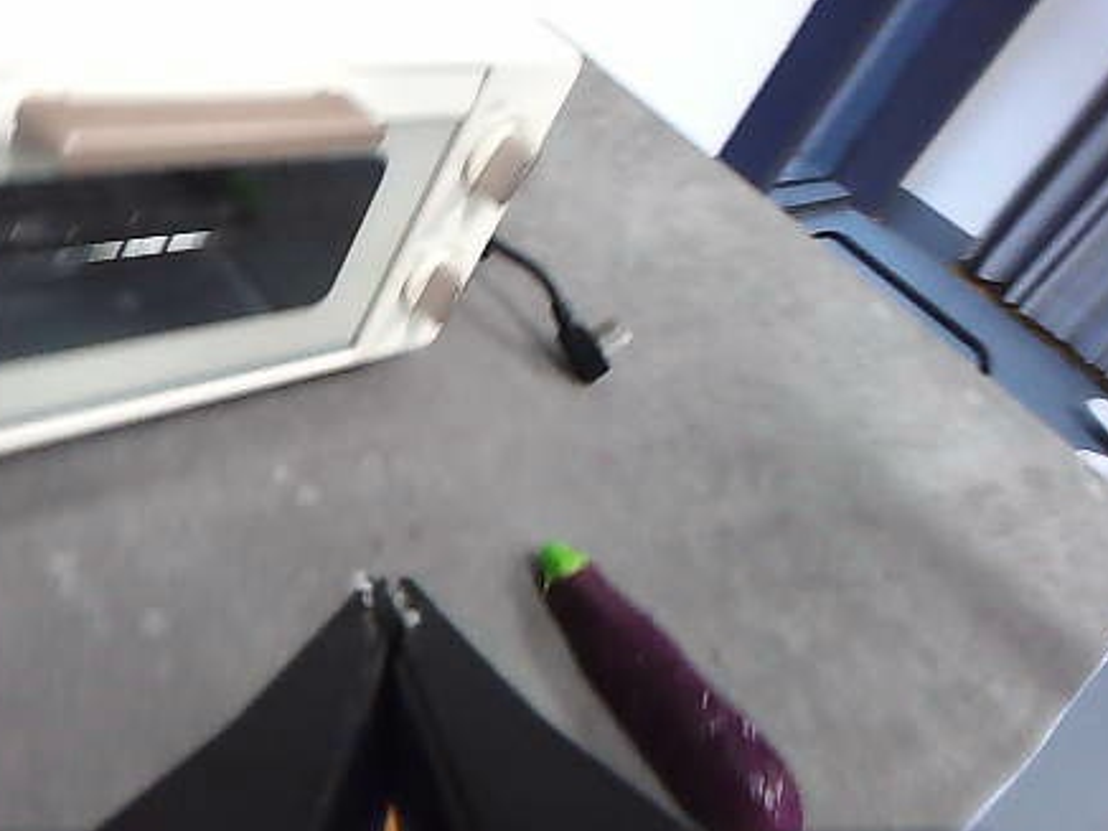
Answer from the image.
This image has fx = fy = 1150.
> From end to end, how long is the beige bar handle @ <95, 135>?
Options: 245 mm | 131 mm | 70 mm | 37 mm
131 mm
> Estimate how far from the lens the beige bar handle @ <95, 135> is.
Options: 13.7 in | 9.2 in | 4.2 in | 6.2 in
13.7 in
